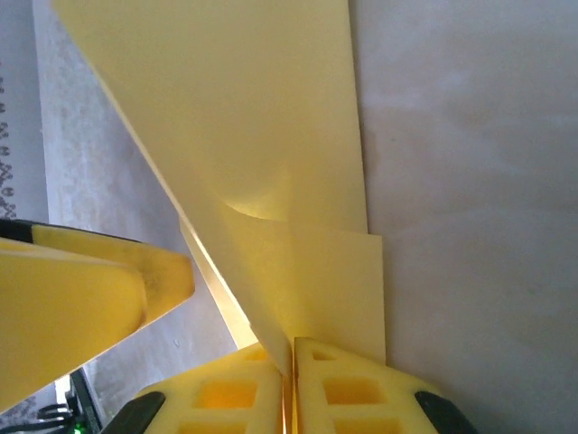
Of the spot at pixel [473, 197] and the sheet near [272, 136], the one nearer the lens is the spot at pixel [473, 197].
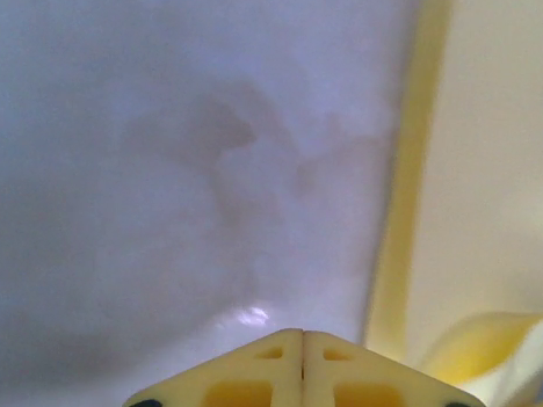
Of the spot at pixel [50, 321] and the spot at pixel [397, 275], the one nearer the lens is the spot at pixel [50, 321].
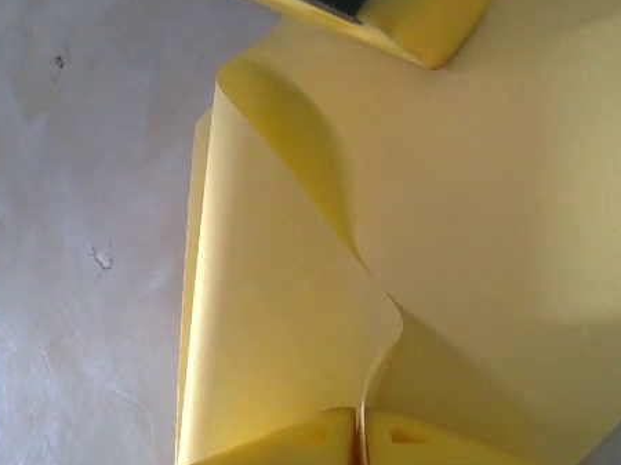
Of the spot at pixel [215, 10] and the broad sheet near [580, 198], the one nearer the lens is the broad sheet near [580, 198].
